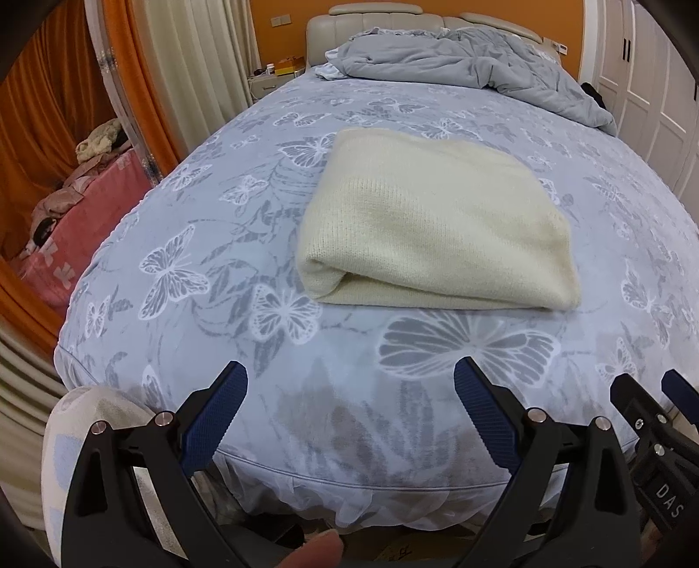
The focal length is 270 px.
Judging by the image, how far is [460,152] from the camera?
0.260 m

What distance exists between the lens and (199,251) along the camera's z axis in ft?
0.901

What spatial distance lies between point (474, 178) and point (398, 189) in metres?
0.086

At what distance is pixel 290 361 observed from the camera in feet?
0.637

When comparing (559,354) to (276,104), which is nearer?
(559,354)

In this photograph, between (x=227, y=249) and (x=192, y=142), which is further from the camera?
(x=192, y=142)

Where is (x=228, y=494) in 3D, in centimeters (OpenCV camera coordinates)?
(-10.9, 18.9, 17.0)

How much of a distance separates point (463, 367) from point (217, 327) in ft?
0.649

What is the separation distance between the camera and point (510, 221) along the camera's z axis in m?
0.185

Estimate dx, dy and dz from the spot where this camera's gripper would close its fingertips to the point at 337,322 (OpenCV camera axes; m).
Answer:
(-0.009, -0.006, 0.081)

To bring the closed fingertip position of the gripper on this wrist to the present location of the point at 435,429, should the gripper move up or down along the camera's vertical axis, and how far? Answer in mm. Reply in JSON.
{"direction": "down", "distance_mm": 63}

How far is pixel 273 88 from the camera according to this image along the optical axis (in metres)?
1.479

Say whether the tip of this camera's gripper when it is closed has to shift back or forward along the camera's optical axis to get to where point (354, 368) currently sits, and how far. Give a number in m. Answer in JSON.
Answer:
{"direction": "forward", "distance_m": 0.057}

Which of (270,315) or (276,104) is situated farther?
(276,104)

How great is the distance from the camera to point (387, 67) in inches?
31.22

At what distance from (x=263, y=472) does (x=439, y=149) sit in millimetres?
345

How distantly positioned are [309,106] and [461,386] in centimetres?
72.8

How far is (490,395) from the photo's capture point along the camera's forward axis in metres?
0.080

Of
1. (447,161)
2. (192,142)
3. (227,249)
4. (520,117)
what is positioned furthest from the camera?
(192,142)

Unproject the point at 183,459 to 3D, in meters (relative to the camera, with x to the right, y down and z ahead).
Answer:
(-0.048, 0.051, 0.055)

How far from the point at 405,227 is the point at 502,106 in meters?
0.843

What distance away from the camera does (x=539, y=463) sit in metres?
0.045

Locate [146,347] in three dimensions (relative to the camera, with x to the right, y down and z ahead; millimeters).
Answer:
(-199, 61, 204)

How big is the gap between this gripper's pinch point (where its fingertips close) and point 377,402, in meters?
0.064

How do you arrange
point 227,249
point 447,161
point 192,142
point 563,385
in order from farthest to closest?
point 192,142 → point 227,249 → point 447,161 → point 563,385

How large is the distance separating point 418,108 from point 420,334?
1.975 ft

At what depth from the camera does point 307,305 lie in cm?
22.3
